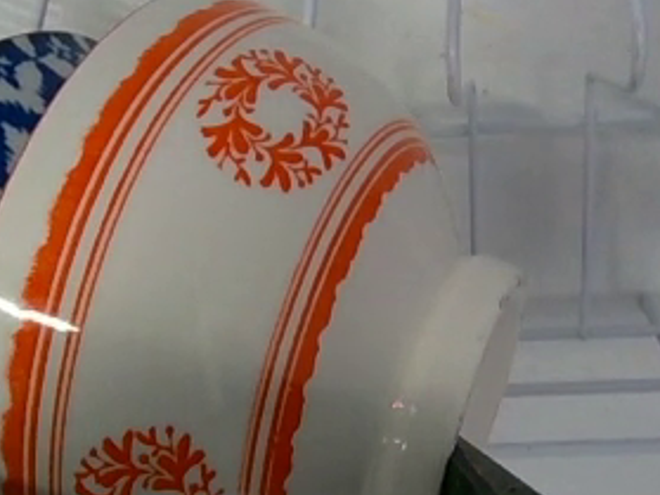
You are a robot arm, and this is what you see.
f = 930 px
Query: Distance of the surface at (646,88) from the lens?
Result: 281 mm.
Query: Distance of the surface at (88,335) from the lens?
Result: 112 mm.
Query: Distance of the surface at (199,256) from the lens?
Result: 116 mm.
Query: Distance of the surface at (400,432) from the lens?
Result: 129 mm.
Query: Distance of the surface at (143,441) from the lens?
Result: 115 mm.
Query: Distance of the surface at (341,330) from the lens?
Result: 124 mm.
